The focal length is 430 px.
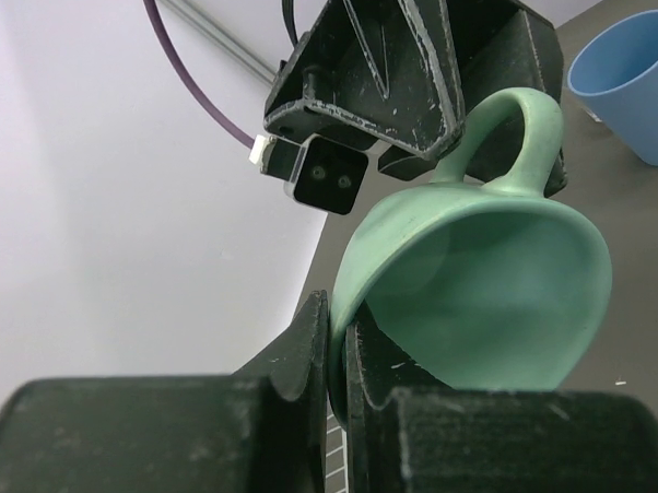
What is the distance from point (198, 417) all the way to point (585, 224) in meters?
0.11

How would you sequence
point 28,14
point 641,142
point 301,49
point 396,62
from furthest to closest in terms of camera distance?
point 28,14, point 641,142, point 301,49, point 396,62

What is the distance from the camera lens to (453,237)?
15.8 cm

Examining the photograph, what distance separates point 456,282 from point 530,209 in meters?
0.07

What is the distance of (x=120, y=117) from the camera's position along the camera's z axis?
77.0 cm

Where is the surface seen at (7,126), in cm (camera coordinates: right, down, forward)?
(-50.0, -18.7, 66.3)

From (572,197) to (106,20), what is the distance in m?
0.84

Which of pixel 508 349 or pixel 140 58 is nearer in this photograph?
pixel 508 349

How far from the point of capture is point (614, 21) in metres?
0.57

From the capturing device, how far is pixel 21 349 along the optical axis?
611 millimetres

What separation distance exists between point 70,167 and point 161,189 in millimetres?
146

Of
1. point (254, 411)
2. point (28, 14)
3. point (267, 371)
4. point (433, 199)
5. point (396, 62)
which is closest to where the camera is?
point (254, 411)

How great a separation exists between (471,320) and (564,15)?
28.40 inches

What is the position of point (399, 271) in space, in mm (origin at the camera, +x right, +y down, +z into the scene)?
(27, 10, 166)

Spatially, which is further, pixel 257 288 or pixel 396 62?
pixel 257 288

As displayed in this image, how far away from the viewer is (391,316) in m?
0.17

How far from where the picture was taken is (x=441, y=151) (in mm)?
114

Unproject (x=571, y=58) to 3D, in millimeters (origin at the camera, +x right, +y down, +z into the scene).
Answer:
(348, -270, 604)

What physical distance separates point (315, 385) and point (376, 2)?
0.14m

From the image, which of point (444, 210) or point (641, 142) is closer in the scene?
point (444, 210)

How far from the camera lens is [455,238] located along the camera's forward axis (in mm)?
158

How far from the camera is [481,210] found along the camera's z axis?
10.1 cm

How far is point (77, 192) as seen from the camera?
0.70m
